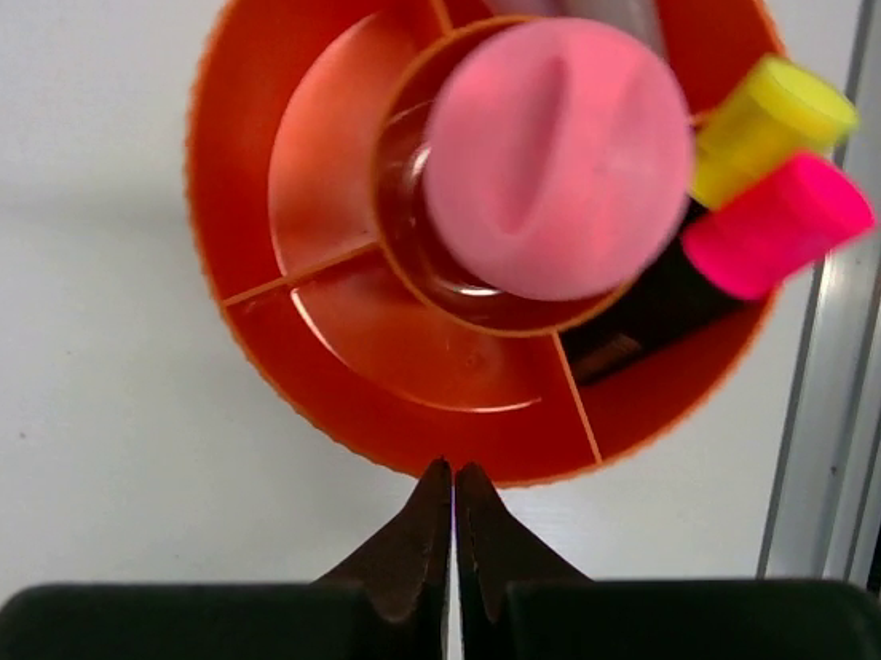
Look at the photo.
(1) Tell me the gap between the fingertips and the yellow cap. Answer in a sentence.
Solution: Distance from the claw tips to the yellow cap is estimated at 10.1 cm.
(2) For alignment with the round orange plastic divided bowl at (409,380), is a left correction of the hand required? Yes or no?
Solution: yes
(3) What advance is still needed to bring the fingertips level with the round orange plastic divided bowl? Answer in a sentence.
Solution: In the pointing direction, the distance still to close between the jaws and the round orange plastic divided bowl is 4.9 cm.
